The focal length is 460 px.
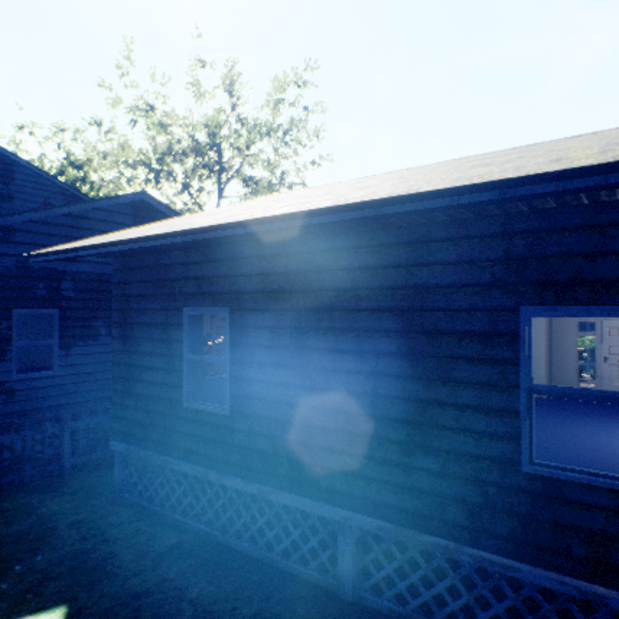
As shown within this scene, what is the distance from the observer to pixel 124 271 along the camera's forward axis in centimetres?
840

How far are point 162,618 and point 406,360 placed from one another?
4074mm

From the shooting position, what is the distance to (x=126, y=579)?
6042 mm

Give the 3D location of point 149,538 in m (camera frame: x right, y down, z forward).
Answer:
(-2.49, 3.54, 7.11)

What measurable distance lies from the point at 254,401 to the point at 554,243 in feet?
13.9

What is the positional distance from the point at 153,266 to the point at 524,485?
634 centimetres

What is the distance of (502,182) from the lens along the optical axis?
3.40 m

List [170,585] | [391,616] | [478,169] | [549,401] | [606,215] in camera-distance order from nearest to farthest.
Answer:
[606,215] → [478,169] → [391,616] → [170,585] → [549,401]

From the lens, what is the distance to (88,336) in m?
11.7

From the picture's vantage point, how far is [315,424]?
5.95m

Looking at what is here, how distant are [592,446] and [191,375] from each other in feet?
24.3

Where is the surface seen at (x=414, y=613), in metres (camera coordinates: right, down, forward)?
(1.18, 3.44, 5.28)

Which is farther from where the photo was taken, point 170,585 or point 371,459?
point 170,585

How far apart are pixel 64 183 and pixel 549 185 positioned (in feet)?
71.7

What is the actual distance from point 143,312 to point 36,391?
468cm

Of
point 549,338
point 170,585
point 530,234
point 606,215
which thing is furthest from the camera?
point 549,338

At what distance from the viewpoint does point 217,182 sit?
127ft

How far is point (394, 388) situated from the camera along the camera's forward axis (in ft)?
17.4

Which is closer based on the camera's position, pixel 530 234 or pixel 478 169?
pixel 530 234

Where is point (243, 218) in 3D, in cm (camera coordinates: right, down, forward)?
(-75, -102, 512)

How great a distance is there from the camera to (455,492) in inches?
194

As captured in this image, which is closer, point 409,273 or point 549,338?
point 409,273

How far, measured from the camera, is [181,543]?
6.99 meters
